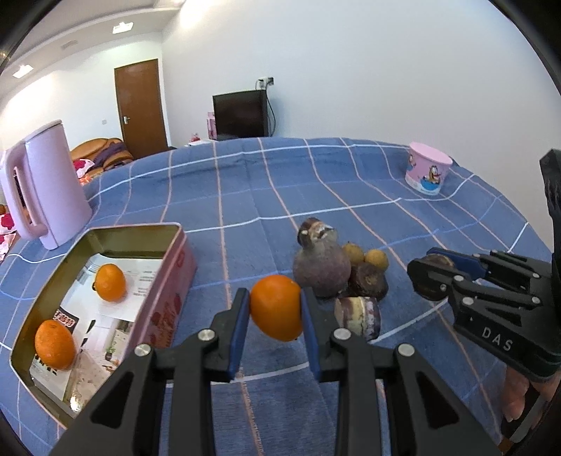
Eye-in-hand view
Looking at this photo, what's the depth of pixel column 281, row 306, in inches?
4.3 in.
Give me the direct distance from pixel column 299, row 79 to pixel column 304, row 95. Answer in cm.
12.9 cm.
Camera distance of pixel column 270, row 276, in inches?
4.9 in.
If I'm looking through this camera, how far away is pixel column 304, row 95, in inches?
47.8 in.
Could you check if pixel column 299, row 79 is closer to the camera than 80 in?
Yes.
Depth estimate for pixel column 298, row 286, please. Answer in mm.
120 mm.
